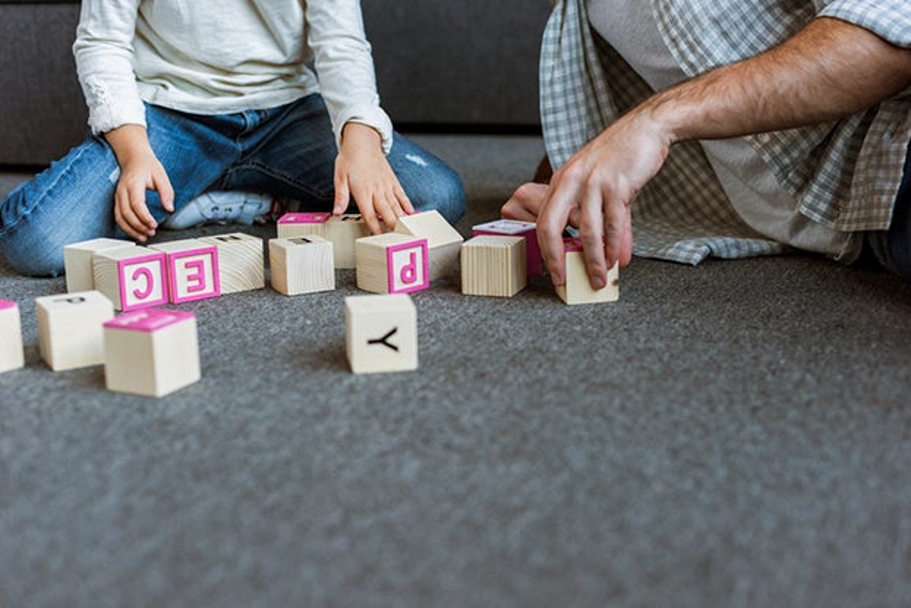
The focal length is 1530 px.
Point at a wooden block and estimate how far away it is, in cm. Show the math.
Pixel: (151, 352)
Opposite edges: (104, 362), (198, 342)
Size in pixels = sqrt((198 - 104)^2 + (362 - 342)^2) = 96 px
Physical size: about 6.2 cm
Distance = focal length * physical size / size in pixels = 1530 * 6.2 / 96 = 98.8 cm
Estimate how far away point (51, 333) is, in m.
1.029
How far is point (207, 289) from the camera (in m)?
1.209
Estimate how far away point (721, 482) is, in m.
0.875
